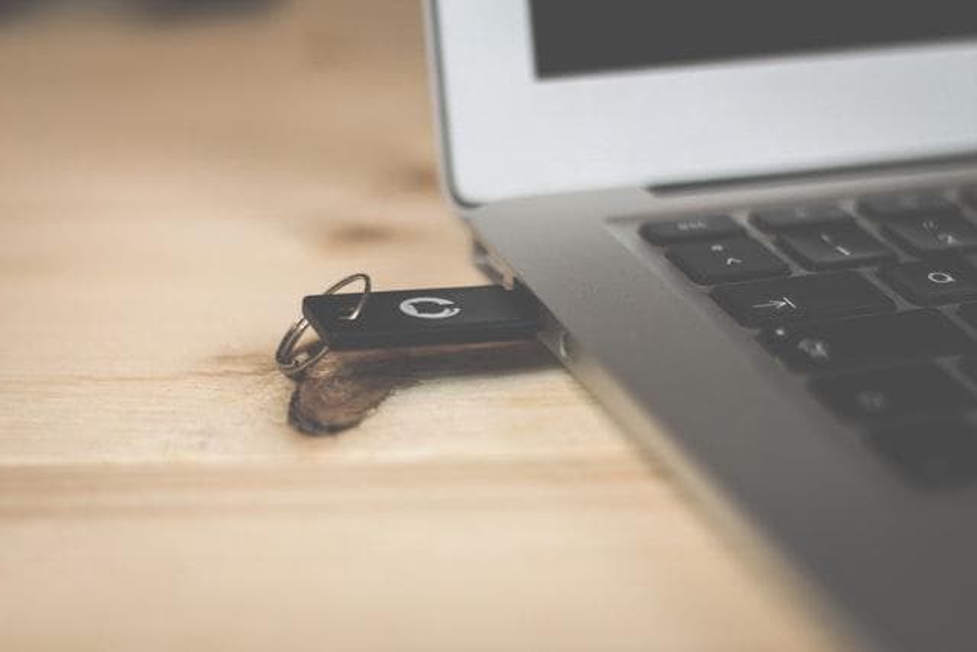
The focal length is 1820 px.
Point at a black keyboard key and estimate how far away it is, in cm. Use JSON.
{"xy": [802, 298], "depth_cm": 25.9}
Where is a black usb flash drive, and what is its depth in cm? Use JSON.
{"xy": [422, 316], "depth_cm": 27.3}
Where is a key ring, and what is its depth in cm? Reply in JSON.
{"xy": [303, 324], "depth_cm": 27.9}
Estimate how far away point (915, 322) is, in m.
0.251
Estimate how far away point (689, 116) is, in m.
0.312
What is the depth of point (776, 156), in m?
0.318
